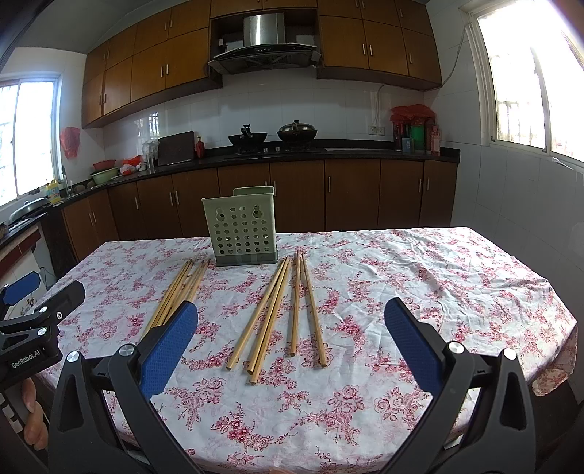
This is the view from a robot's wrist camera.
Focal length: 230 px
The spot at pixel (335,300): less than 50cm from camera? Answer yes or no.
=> yes
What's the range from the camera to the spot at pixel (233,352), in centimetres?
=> 24.7cm
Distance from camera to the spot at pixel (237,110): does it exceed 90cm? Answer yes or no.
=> yes
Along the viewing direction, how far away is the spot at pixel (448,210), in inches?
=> 62.7in
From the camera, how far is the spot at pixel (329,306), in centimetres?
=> 32.1cm
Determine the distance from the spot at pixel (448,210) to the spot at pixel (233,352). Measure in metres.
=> 1.990m
